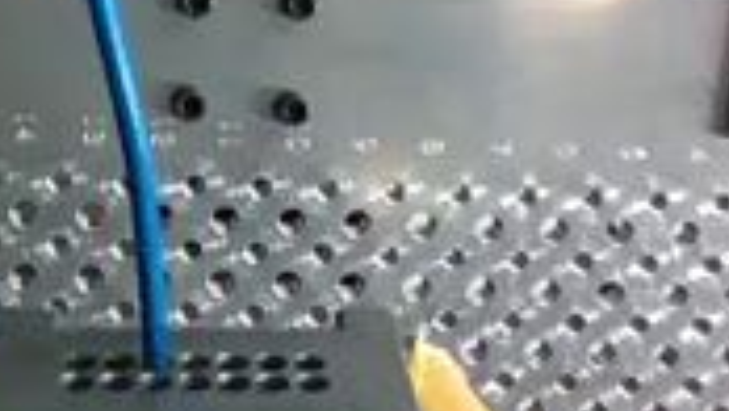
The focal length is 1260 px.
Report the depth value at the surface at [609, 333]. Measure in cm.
In camera coordinates, the surface at [609, 333] has a depth of 40.9 cm.
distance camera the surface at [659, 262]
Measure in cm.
In camera coordinates, the surface at [659, 262] has a depth of 40.5 cm.
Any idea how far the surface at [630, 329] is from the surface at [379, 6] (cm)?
The Euclidean distance from the surface at [630, 329] to the surface at [379, 6] measures 13.1 cm.
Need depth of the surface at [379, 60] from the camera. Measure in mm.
The camera is separated from the surface at [379, 60] by 369 mm.
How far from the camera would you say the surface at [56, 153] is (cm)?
In this image, the depth of the surface at [56, 153] is roughly 35.8 cm.
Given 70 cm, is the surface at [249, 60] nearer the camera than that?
Yes.
